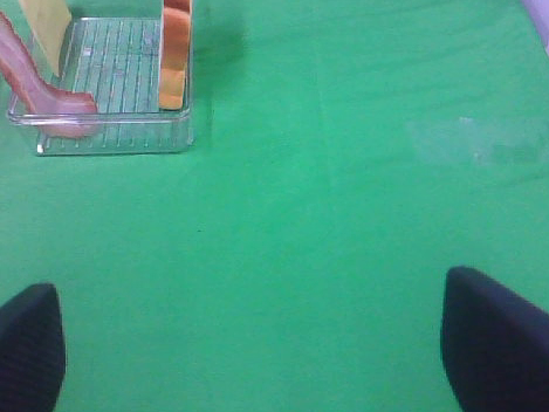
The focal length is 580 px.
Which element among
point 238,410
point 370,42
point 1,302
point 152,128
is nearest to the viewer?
point 238,410

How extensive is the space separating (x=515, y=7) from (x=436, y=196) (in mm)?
262

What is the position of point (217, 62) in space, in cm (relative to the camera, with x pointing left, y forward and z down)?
(5.1, 50.9, -12.7)

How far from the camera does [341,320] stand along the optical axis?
0.38m

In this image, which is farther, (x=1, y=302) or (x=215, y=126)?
(x=215, y=126)

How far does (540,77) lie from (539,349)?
49.2 centimetres

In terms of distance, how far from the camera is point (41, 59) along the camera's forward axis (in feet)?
1.55

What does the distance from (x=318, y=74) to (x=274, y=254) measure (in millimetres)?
187

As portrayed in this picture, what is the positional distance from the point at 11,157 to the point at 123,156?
0.08m

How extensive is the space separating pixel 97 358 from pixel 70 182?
0.14 m

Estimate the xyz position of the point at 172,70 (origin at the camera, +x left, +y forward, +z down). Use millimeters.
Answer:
(78, 439, -104)

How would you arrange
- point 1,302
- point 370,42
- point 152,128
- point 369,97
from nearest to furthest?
point 1,302
point 152,128
point 369,97
point 370,42

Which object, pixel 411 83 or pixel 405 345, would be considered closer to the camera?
pixel 405 345

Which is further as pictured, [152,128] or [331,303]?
[152,128]

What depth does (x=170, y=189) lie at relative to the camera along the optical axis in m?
0.43

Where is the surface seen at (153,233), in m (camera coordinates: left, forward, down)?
(0.084, 0.405, 0.019)

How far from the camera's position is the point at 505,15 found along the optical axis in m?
0.57

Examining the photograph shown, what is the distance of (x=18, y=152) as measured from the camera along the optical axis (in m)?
0.44

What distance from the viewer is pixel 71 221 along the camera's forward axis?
1.331ft

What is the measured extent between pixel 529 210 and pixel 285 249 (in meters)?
0.18

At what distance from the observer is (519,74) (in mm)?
524

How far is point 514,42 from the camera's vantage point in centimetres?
55.0

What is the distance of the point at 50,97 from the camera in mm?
446
